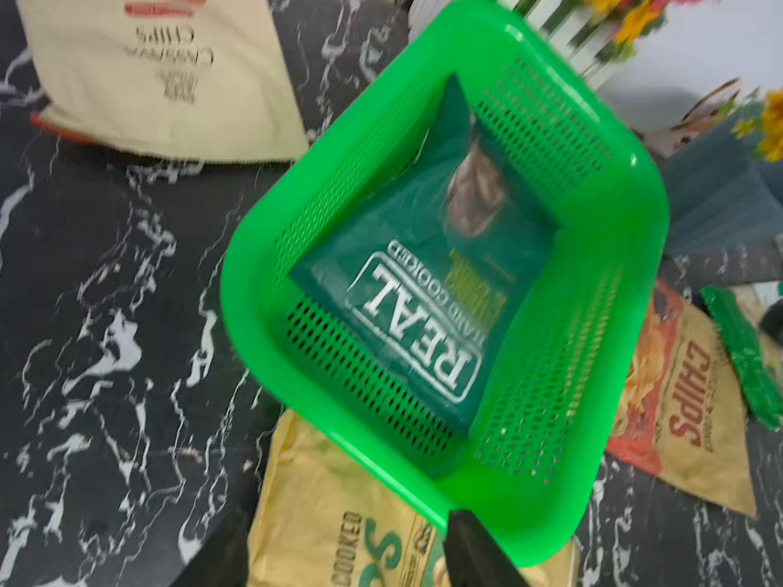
To pick up the green basket, how wide is it across in centimeters? Round it. Tell me briefly. -> The green basket is roughly 27 cm across.
How far back from the lens is the green basket in centimeters? Round it. Tell me briefly. -> The camera sees the green basket at a depth of 27 cm.
